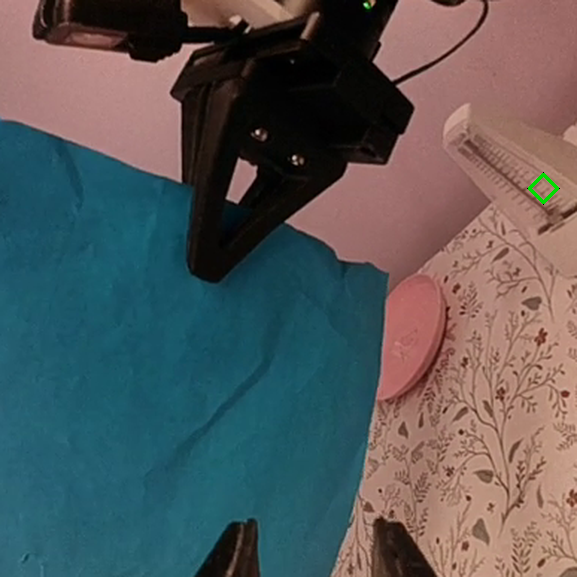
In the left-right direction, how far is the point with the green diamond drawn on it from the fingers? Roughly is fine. 21 cm to the right
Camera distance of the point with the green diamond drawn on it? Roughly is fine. around 43 cm
